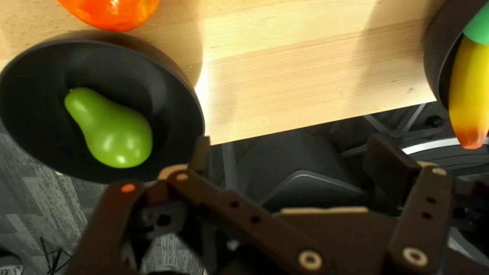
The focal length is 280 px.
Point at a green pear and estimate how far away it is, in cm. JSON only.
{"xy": [115, 131], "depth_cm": 24.9}
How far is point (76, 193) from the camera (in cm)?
143.2
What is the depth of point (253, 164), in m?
1.187
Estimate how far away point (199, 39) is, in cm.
27.1
